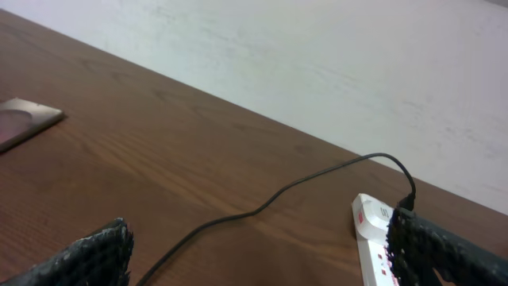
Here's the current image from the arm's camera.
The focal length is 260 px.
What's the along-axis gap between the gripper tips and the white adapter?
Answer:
19.4 centimeters
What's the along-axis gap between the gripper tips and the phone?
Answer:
26.3 centimeters
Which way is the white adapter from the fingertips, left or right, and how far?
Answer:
15.6 centimeters to the right
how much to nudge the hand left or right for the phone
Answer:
31.5 centimeters to the left
